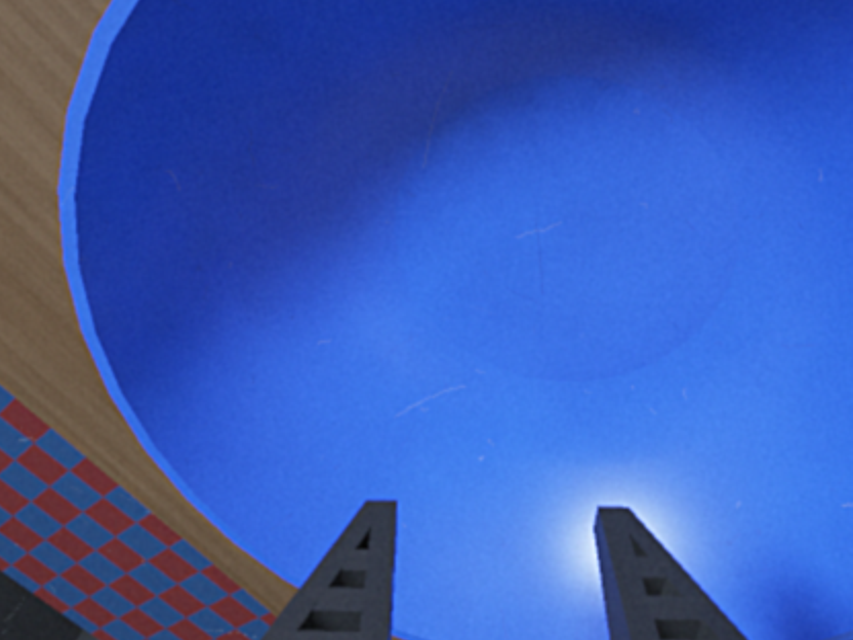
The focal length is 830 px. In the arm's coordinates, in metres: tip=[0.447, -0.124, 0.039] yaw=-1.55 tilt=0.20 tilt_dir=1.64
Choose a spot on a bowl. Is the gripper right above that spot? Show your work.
Bowl: pixel (597, 232)
Spot straight below the gripper: (555, 235)
Offset right in the picture ≈ 0.009 m
Offset up in the picture ≈ 0.002 m
Picture right, in the arm's axes = (cos(yaw), sin(yaw)) = (cos(-1.55), sin(-1.55)) = (0.021, -1.000)
Picture up, in the arm's axes = (-sin(yaw), cos(yaw)) = (1.000, 0.021)
Move = offset right * picture right + offset up * picture up = 0.009 * (0.021, -1.000) + 0.002 * (1.000, 0.021) = (0.002, -0.009) m
Target = tip + move = (0.447, -0.124) + (0.002, -0.009) = (0.449, -0.133) m
Length of the move = sqrt(0.002^2 + (-0.009)^2) = 0.009 m
Lined up (within 0.02 m)? 0.009 < 0.02, so yes
